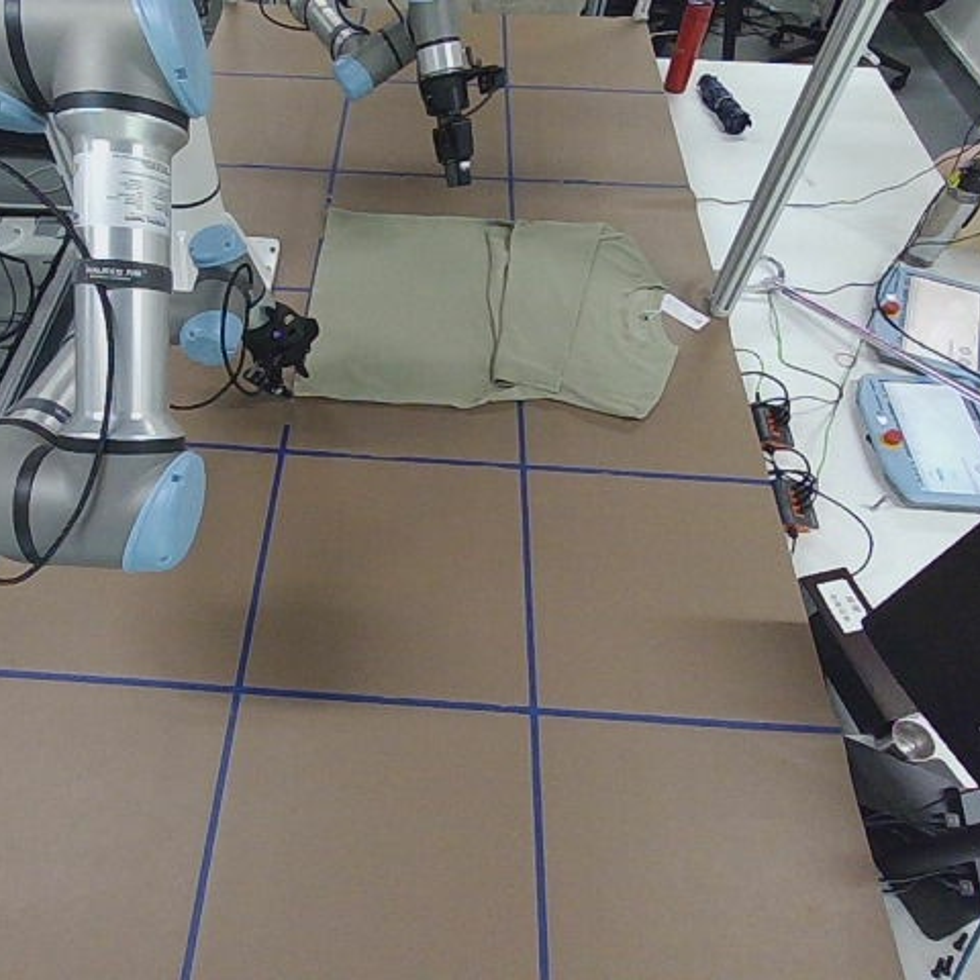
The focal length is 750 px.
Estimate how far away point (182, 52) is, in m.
0.632
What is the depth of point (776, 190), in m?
1.210
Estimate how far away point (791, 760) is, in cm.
96.6
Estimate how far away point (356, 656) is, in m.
1.049
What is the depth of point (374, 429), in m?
1.276
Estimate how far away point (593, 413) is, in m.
1.299
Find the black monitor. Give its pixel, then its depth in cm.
(960, 635), 86.4 cm
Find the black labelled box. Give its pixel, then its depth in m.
(870, 703), 1.065 m
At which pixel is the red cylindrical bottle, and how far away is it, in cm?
(693, 31), 198.2 cm
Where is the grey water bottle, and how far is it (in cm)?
(954, 207), 156.5 cm
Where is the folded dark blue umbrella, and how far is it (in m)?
(715, 96), 2.033 m
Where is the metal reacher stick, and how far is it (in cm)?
(895, 348), 149.9 cm
